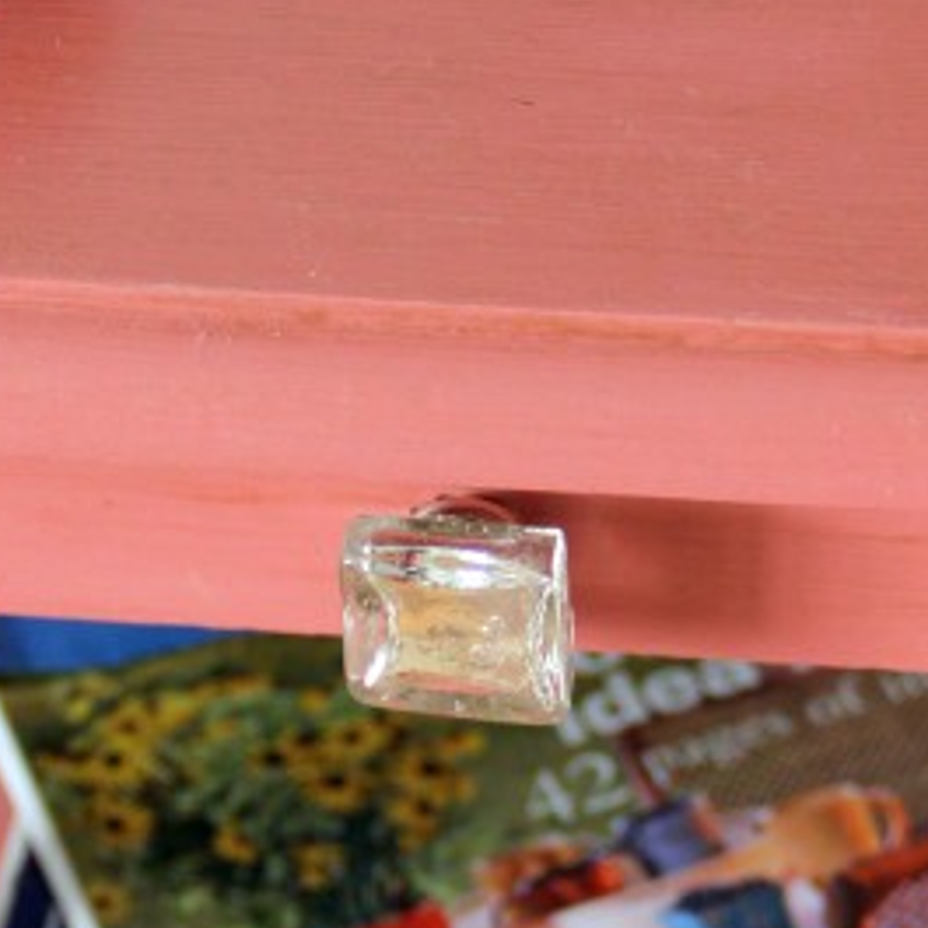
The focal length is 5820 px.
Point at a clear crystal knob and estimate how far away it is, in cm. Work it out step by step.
Position in the image: (456, 614)
Opposite edges: (344, 544), (569, 681)
Apparent size = √((569 − 344)² + (681 − 544)²) = 263 px
Physical size ≈ 3.5 cm
Distance = focal length × physical size / apparent size = 5820 × 3.5 / 263 = 77.5 cm
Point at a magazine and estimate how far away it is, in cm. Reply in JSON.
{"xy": [614, 912], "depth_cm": 97.2}
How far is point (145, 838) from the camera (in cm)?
98.0
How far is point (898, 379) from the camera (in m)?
0.74
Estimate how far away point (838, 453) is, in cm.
75.0
